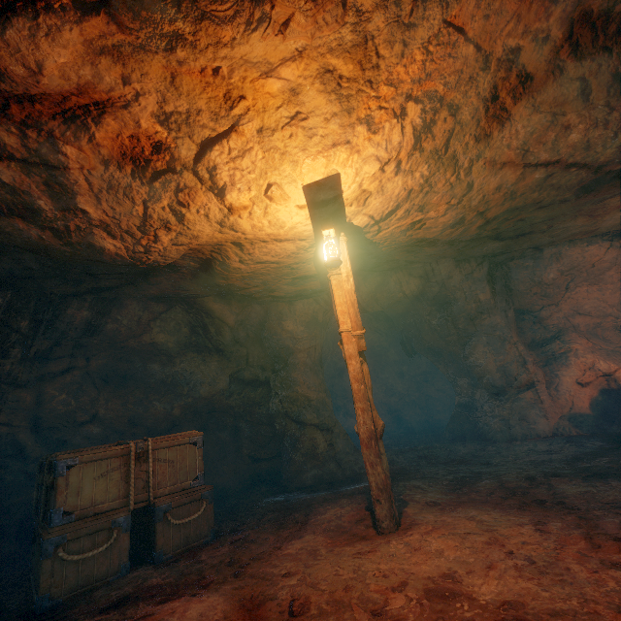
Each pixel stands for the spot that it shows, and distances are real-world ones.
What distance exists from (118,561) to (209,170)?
5399mm

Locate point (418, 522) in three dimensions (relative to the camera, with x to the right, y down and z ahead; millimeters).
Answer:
(1533, 3003, 4398)

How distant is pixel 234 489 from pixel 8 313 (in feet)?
21.8

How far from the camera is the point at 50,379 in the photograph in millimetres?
7453

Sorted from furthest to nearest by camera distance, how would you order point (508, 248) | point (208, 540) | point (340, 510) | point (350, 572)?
point (508, 248) > point (340, 510) > point (208, 540) > point (350, 572)

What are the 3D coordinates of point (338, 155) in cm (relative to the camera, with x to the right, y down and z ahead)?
(37, -205, 411)

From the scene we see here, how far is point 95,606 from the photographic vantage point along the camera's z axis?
11.4 feet

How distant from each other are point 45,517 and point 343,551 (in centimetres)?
428

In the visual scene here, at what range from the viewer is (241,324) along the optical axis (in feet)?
30.3

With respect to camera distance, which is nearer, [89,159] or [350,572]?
[350,572]

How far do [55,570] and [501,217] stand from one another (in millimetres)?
8781

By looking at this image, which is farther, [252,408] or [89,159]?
[252,408]

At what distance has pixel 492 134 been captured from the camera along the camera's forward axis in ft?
15.1

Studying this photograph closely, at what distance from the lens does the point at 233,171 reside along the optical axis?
398 cm

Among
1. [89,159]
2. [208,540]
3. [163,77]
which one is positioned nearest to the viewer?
[163,77]

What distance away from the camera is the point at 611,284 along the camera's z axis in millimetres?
9453

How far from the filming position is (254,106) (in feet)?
11.1

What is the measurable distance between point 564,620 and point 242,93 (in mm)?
5275

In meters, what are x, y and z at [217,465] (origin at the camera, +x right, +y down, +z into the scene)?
(-2.58, 4.31, 8.66)

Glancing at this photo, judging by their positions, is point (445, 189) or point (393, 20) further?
point (445, 189)

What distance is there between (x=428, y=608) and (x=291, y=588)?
4.60ft

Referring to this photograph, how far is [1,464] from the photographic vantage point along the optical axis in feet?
21.6

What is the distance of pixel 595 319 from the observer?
1002cm
